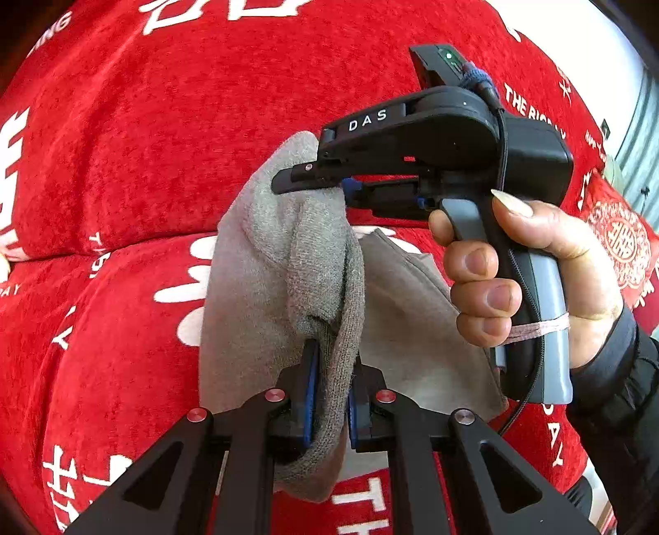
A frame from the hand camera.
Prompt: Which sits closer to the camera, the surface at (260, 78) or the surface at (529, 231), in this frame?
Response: surface at (529, 231)

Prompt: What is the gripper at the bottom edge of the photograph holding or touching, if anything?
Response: A grey, sock-like piece of fabric

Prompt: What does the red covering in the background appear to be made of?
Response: Soft, plush fabric

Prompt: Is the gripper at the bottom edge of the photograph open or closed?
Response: Nearly closed

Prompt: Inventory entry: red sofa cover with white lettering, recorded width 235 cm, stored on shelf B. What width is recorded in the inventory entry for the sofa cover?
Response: 235 cm

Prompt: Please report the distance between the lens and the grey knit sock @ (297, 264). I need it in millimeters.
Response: 125

